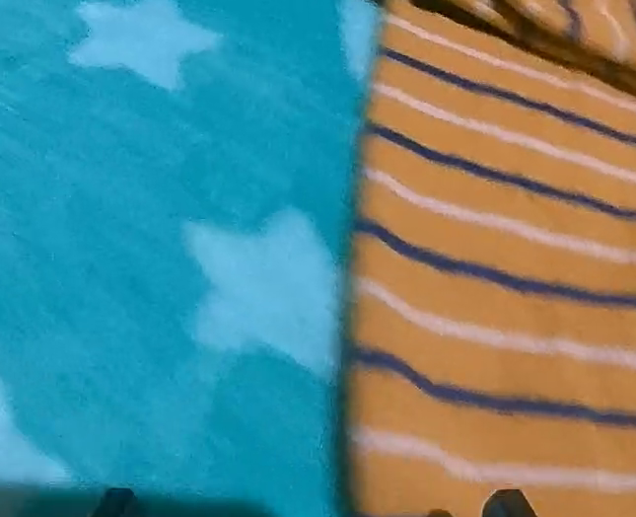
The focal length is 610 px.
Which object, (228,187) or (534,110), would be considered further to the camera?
(534,110)

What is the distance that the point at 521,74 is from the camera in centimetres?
23.3

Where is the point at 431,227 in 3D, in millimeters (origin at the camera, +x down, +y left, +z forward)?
(-10, -36, 193)

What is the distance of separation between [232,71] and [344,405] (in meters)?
0.13

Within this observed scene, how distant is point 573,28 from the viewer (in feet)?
0.74

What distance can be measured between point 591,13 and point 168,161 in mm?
189

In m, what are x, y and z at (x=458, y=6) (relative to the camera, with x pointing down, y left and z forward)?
(-0.108, -0.058, 0.237)

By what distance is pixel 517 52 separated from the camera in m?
0.24

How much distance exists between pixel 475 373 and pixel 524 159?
86 millimetres

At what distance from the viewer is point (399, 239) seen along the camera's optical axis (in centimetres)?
18.7

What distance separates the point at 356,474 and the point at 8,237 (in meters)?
0.13

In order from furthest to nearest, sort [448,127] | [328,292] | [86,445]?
[448,127] → [328,292] → [86,445]

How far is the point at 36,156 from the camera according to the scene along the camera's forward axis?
19.2 centimetres

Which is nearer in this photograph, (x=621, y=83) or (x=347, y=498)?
(x=347, y=498)

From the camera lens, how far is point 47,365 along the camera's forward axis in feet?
0.53

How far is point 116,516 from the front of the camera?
3.83 inches

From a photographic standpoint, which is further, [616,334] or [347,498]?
[616,334]

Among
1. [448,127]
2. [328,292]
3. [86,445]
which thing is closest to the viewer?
[86,445]

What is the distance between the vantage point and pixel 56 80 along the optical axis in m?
0.21

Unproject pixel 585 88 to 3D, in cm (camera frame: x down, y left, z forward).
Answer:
(-7.6, -11.4, 23.6)

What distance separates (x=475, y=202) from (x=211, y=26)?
0.12 m

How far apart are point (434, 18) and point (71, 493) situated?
0.22m

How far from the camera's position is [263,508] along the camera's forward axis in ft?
0.51
